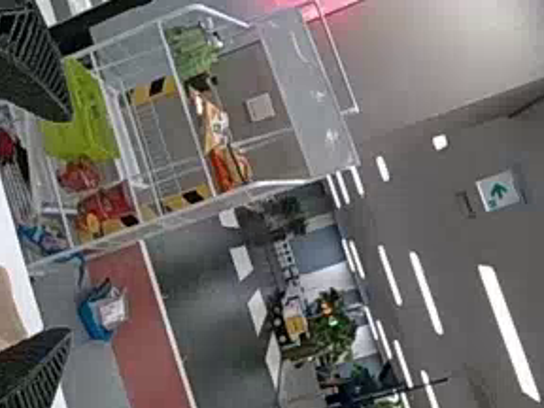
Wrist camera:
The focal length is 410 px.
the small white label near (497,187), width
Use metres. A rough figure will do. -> 0.2 metres or so.
